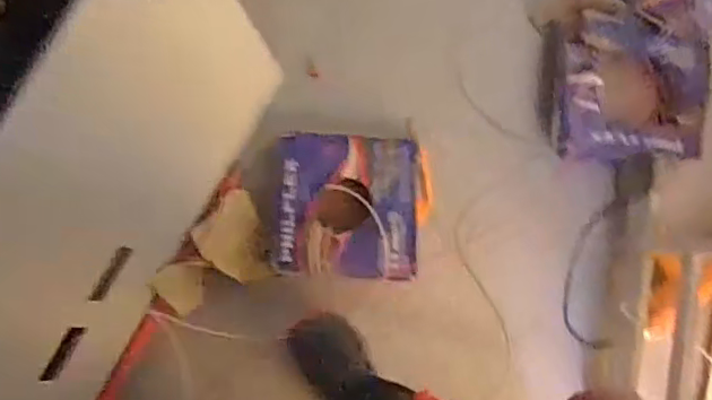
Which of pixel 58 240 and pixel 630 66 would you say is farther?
pixel 630 66

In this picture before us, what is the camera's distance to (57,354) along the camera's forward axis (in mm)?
1087

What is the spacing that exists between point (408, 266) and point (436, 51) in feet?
1.511

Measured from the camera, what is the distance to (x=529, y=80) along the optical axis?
141.4cm

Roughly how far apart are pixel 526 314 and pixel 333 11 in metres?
0.751

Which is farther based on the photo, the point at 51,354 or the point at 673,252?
the point at 673,252

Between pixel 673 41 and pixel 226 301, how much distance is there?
1105 mm

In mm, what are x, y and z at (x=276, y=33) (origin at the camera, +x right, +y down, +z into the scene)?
(-168, -352, 1418)

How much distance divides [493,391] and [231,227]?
60.9cm

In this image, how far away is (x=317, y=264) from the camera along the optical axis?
1.281 metres

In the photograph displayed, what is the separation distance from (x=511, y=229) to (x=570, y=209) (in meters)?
0.128

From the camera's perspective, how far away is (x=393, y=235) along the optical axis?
4.233 feet

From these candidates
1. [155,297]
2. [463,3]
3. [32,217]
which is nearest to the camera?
[32,217]

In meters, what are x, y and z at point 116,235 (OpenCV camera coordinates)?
(-0.418, 0.062, 1.174)

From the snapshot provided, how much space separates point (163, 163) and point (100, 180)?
0.400 feet

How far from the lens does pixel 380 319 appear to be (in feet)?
4.382

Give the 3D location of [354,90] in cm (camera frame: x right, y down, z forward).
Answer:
(-0.4, -23.0, 141.4)

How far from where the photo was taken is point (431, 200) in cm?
139.3

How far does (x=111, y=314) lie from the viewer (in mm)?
1227

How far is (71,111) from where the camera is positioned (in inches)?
40.69

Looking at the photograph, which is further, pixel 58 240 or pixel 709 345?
pixel 709 345

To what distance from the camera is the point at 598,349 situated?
1384 millimetres

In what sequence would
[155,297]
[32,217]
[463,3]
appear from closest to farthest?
1. [32,217]
2. [155,297]
3. [463,3]
